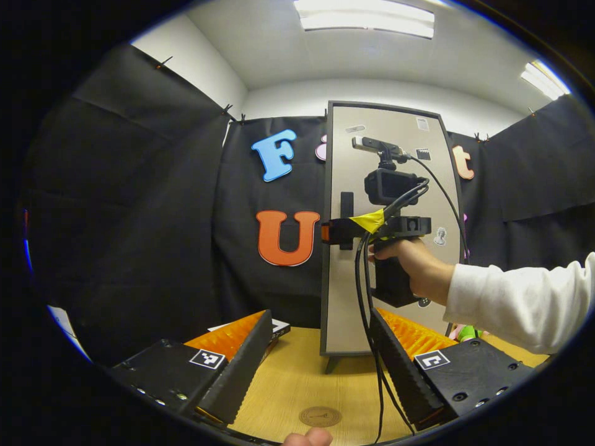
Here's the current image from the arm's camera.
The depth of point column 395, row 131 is 45.7 centimeters.
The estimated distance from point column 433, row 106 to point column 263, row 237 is 188.5 centimeters.
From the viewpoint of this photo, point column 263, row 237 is 91.6 centimeters away.
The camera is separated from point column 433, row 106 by 118.0 centimeters.
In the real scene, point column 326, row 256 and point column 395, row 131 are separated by 43.7 centimeters, point to point.
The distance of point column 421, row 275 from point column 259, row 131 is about 120.1 centimeters.
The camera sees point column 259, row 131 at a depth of 108.4 centimeters.
